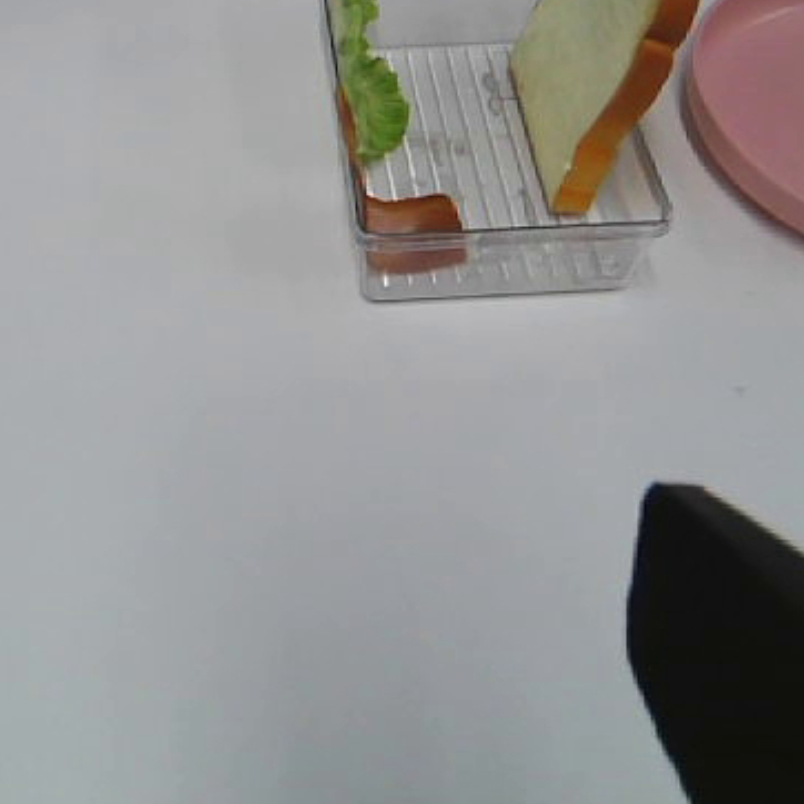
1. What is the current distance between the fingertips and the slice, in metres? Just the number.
0.414
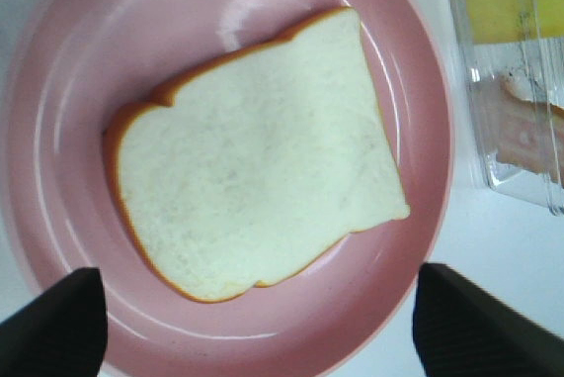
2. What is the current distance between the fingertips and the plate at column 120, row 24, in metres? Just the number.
0.128
